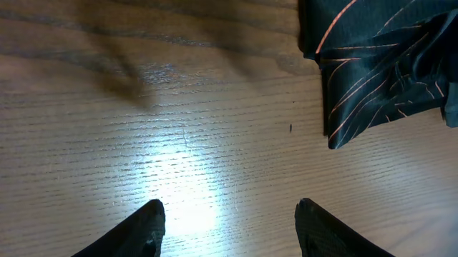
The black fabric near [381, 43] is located 151 millimeters from the end effector's fingertips.
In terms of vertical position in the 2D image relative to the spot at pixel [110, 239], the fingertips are further up.
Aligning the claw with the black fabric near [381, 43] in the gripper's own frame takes 103 millimeters right and 55 millimeters up.
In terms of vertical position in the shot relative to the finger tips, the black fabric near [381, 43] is further up.
